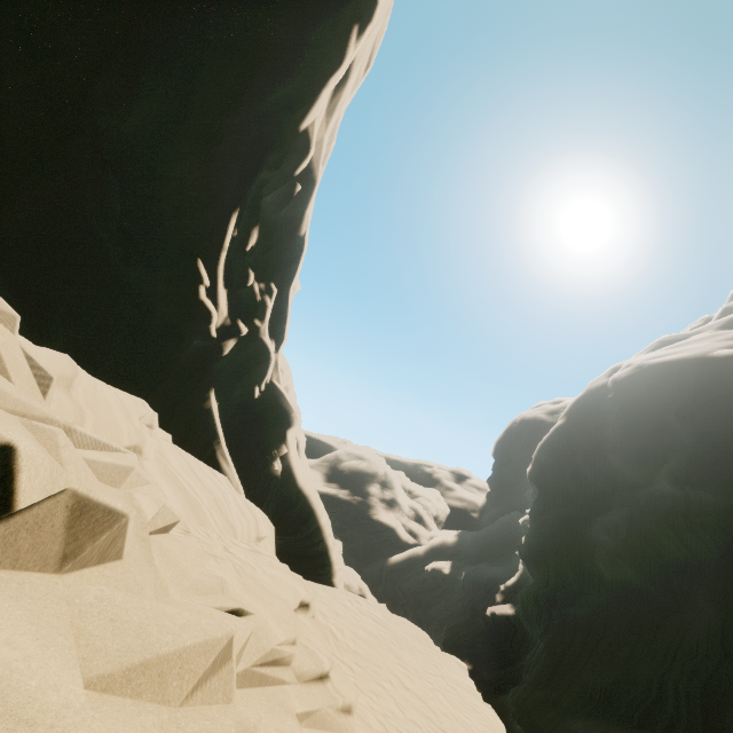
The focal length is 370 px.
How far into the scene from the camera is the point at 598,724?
19750mm

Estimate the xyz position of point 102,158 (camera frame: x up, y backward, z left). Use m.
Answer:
(5.29, -9.32, 6.71)

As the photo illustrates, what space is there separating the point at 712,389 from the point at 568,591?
19241 millimetres

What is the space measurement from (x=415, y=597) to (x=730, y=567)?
50247 millimetres

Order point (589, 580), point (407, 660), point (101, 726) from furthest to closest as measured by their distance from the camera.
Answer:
point (589, 580) → point (407, 660) → point (101, 726)

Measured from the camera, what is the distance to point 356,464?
77.1m

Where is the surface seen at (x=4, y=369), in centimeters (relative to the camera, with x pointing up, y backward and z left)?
(-3, -331, 327)

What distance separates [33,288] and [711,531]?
104ft

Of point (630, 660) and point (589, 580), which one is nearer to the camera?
point (630, 660)

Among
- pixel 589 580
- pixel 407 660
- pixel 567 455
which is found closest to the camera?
pixel 407 660

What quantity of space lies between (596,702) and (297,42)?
3447 centimetres

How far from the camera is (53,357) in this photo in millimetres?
7496

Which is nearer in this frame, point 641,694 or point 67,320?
point 67,320

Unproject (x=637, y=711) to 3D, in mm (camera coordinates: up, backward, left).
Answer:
(-18167, -19281, -14250)

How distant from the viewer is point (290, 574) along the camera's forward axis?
8016 millimetres

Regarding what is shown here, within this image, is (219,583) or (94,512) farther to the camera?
(219,583)

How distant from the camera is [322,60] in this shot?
10703mm

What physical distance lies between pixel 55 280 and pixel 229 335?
5.88 m

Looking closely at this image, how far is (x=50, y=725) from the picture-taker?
98 centimetres

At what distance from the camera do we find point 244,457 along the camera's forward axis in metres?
19.1

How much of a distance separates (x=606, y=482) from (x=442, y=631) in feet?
103

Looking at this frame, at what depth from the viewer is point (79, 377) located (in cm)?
802

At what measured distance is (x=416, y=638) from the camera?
50.8 feet
